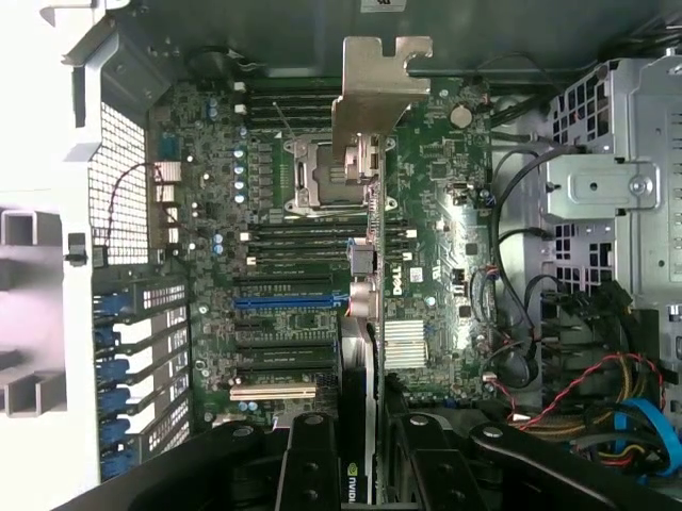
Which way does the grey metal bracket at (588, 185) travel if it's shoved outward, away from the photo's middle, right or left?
Right.
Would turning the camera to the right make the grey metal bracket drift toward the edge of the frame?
No.
